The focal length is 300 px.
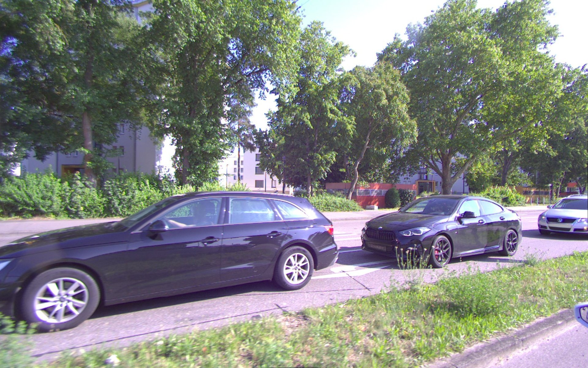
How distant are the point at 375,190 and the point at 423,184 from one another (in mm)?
39319

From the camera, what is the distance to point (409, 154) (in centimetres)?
3299

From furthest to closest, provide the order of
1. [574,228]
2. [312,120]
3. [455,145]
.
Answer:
[455,145] → [312,120] → [574,228]

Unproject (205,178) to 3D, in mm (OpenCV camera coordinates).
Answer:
(-5571, -446, 18417)

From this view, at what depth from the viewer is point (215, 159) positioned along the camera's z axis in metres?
18.5

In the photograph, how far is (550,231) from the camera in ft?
37.2

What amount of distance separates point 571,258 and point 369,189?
2162cm

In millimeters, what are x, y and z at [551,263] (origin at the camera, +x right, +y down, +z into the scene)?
(4801, 1395, 5679)

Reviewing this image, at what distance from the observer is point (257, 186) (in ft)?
225

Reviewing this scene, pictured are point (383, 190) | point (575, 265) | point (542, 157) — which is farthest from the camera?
point (542, 157)

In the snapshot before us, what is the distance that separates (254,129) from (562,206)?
39.1 m

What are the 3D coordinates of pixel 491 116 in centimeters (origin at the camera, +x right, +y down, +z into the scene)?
(1838, -626, 2838)

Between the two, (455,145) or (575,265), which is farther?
(455,145)

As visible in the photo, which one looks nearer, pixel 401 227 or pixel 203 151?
pixel 401 227

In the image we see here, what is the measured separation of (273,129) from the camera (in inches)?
1805

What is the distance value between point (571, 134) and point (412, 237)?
47.8 meters

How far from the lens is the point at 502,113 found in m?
27.2

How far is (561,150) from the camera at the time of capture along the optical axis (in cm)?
3835

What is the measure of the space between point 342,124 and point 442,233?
13781 millimetres

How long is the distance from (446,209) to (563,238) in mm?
6299

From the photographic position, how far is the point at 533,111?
27453 millimetres

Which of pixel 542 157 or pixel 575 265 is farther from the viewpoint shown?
pixel 542 157

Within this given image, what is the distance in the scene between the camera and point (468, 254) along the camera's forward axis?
7082 mm
